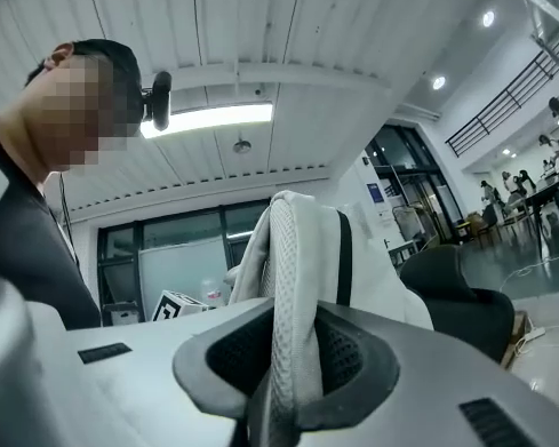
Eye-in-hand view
<question>Estimate the camera's range to the spot at (304, 138). [m]</question>
<answer>It's 2.41 m away.</answer>
<question>Estimate the camera's range to the spot at (210, 62). [m]</question>
<answer>It's roughly 1.11 m from the lens.</answer>
<question>Tell me the distance from the viewpoint to the spot at (212, 72). [m]</question>
<answer>Close to 1.09 m.</answer>
<question>Guess how far the spot at (254, 138) is from the lens. [m]</question>
<answer>Approximately 2.19 m.</answer>
<question>please estimate depth for the spot at (150, 79)
[m]</question>
<answer>Around 1.01 m.</answer>
